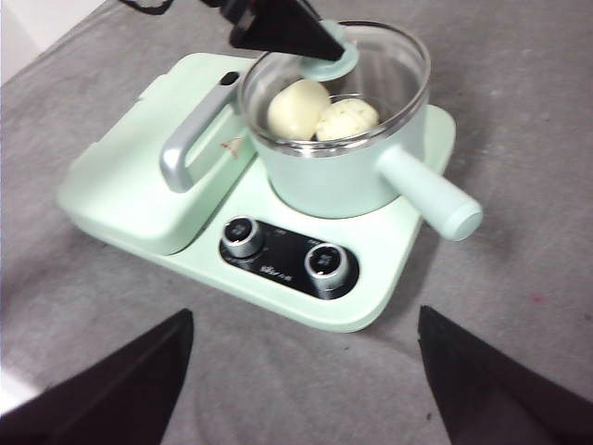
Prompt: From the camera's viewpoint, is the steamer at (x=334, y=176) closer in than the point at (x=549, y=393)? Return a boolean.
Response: false

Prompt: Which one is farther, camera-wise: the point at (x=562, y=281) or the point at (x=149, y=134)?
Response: the point at (x=149, y=134)

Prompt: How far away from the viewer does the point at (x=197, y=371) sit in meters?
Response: Depth: 0.375 m.

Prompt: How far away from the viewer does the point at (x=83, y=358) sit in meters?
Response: Approximately 0.408 m.

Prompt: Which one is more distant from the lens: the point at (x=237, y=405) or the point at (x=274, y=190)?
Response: That would be the point at (x=274, y=190).

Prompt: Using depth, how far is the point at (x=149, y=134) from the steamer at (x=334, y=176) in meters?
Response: Approximately 0.231 m.

